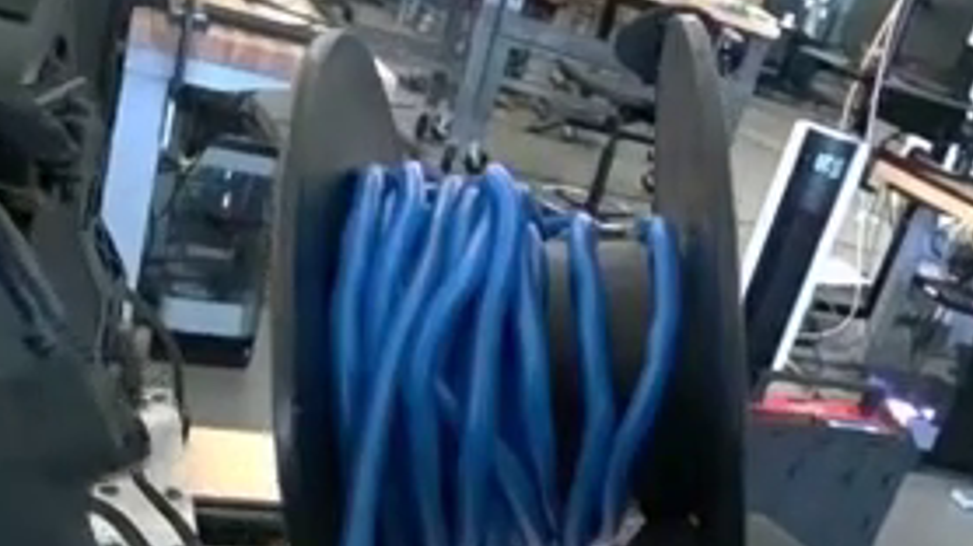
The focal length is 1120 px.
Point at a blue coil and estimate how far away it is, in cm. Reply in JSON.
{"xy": [484, 509], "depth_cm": 11.3}
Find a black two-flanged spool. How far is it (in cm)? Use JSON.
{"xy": [344, 138], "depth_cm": 12.0}
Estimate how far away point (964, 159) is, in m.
3.63
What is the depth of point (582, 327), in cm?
11.3
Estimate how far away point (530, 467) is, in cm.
11.3
